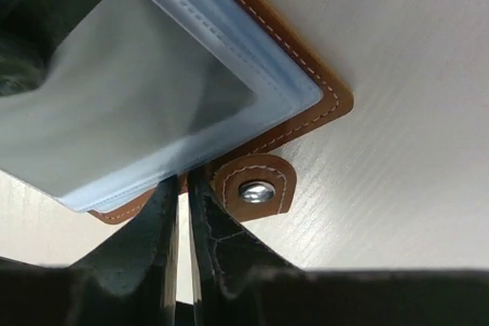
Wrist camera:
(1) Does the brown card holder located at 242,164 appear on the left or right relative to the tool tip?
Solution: Right.
